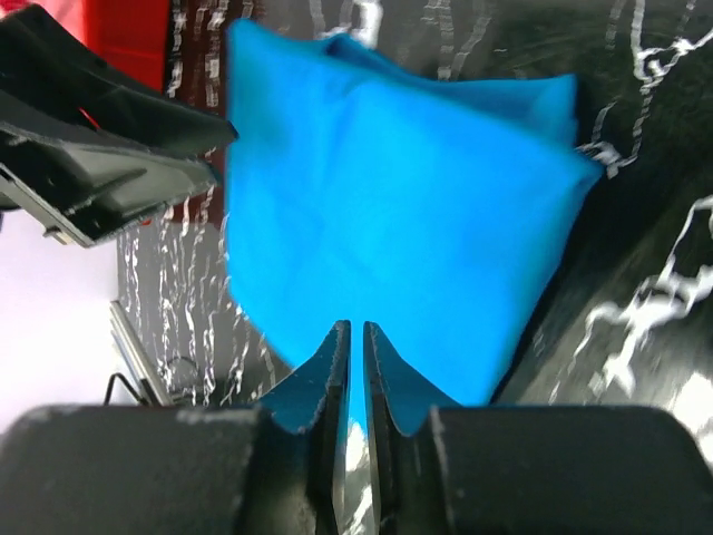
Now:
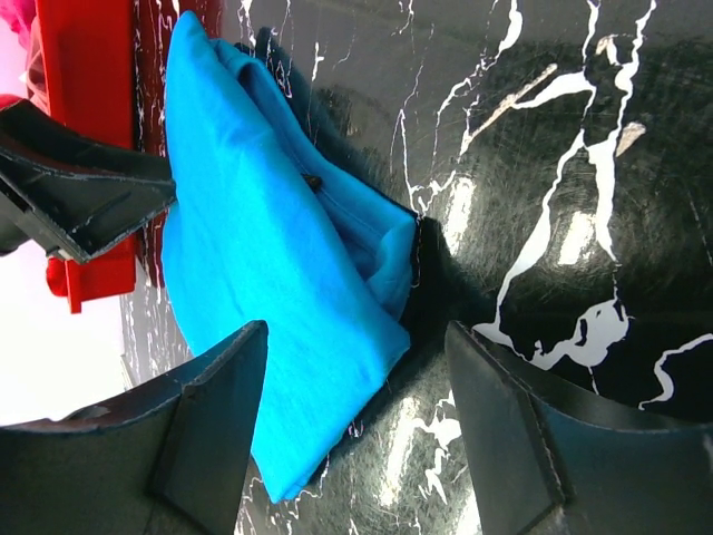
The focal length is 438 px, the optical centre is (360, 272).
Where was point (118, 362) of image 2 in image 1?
[108, 310]
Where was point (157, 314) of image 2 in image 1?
[179, 248]
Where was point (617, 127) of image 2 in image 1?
out of view
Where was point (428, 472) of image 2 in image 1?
[610, 363]
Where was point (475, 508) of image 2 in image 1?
[677, 392]
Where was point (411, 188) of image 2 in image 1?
[641, 54]
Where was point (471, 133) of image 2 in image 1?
out of view
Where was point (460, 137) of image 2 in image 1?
out of view
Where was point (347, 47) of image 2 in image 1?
out of view
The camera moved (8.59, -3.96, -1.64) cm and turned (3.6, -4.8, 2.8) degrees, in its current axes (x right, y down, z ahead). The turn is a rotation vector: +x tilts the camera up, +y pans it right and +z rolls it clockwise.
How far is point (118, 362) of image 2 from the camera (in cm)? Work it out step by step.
In image 1: (108, 310)
Lens distortion: small
Corrected for the turn = (108, 310) rotated by (-3.6, 4.8, -2.8) degrees = (156, 347)
Shift in x = 156 - 118 = 38 px
Pixels from centre = 156 - 360 = -204 px
Depth = (focal length * move right - pixels from centre * move ahead) / shift = (438 * 8.59 - (-204) * (-1.64)) / 38 = (3762.42 - 334.56) / 38 = 3427.86 / 38 = 90.2 cm
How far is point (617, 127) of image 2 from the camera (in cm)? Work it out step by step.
In image 1: out of view, so can't triangulate
Depth ~ 10.2 cm
